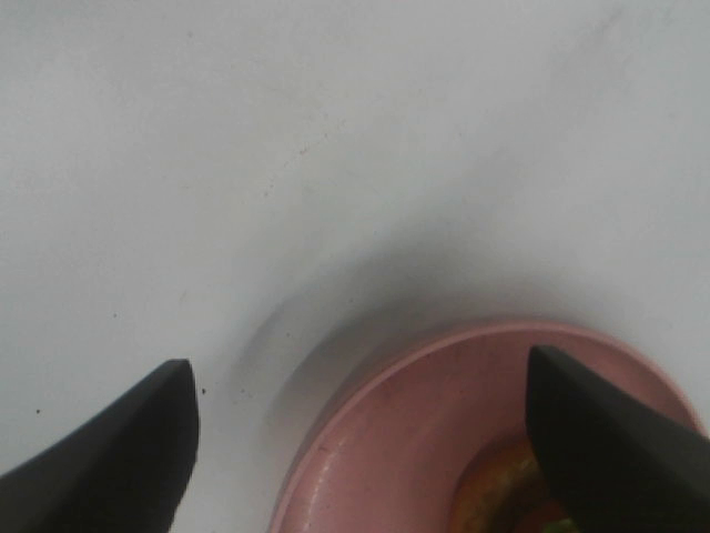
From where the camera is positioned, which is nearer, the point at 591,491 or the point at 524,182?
the point at 591,491

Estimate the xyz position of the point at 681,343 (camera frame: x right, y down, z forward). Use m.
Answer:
(0.168, 0.050, 0.288)

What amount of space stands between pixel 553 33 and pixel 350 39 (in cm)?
9.4

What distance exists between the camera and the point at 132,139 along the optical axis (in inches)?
8.17

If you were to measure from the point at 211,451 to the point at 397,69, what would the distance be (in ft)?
0.572

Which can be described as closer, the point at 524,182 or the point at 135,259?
the point at 135,259

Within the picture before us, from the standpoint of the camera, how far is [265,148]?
22.0 cm

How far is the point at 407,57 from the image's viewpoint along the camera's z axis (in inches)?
9.13

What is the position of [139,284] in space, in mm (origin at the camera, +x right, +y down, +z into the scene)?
(-82, 14, 213)

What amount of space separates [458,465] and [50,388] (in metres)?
0.171

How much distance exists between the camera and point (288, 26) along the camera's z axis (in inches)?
8.58

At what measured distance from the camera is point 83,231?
206 mm

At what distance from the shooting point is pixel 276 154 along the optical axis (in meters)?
0.222

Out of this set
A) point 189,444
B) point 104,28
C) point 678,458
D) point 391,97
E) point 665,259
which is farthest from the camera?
point 665,259

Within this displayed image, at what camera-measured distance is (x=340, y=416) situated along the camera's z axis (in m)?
0.234

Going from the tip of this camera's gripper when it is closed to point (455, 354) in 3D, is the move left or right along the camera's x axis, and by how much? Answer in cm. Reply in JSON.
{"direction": "right", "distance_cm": 4.4}

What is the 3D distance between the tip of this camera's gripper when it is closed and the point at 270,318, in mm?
113

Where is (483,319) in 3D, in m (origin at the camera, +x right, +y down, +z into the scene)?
(0.059, 0.033, 0.253)

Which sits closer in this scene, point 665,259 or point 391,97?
point 391,97

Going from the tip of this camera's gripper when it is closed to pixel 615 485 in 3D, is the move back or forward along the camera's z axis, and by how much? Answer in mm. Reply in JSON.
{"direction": "back", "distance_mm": 33}

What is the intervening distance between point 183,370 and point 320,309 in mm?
125

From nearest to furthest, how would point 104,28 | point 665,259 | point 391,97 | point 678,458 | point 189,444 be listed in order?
point 678,458 < point 189,444 < point 104,28 < point 391,97 < point 665,259

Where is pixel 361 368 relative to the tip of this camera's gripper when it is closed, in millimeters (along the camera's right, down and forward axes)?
(2, 21, 120)

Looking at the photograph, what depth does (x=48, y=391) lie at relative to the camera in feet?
0.685

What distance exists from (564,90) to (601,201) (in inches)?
2.18

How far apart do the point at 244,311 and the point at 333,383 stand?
0.163ft

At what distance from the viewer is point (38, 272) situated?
0.204 m
